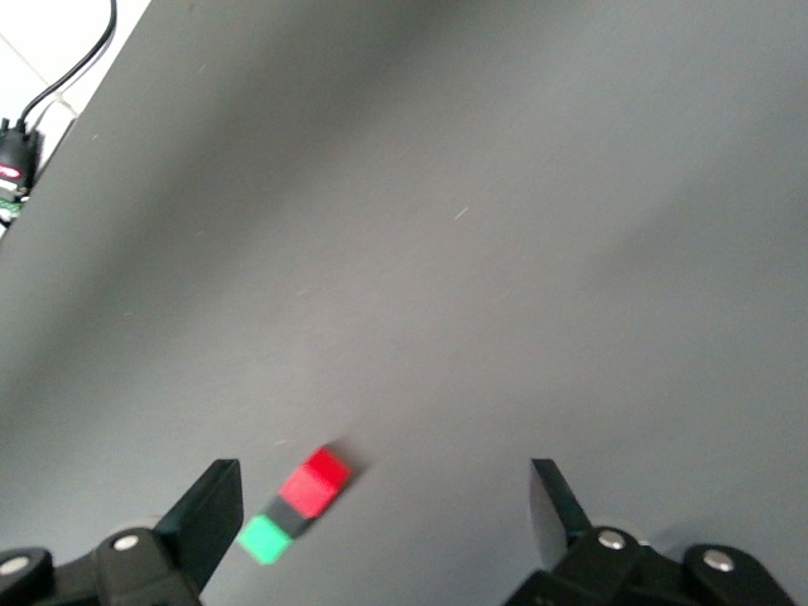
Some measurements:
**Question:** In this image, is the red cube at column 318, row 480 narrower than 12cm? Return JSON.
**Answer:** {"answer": true}

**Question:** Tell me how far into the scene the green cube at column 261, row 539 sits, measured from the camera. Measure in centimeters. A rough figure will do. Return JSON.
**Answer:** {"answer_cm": 39}

